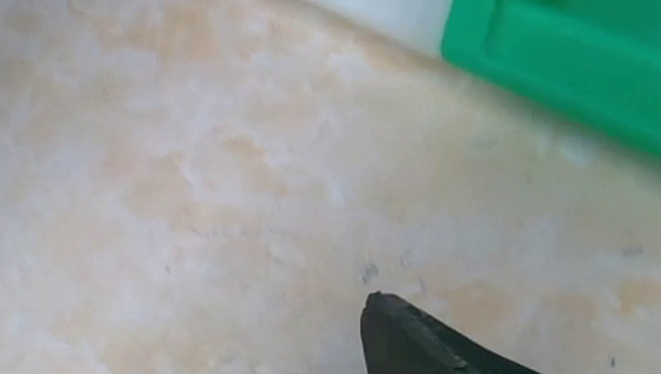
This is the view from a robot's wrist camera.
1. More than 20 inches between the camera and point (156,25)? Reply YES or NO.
NO
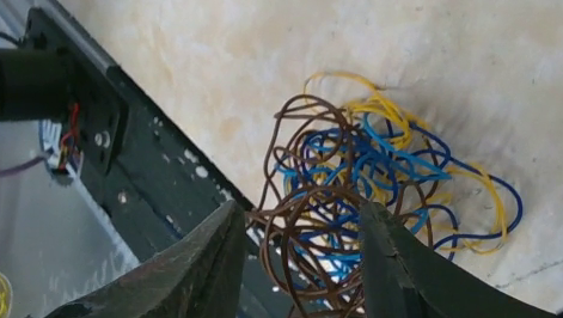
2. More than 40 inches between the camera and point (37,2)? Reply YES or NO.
NO
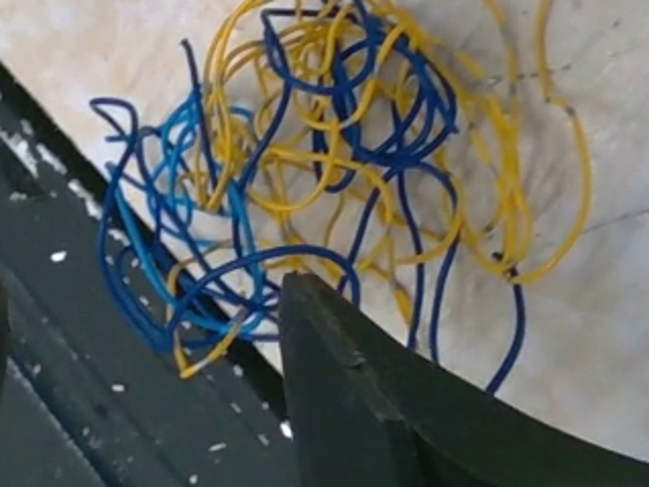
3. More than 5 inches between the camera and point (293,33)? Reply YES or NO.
YES
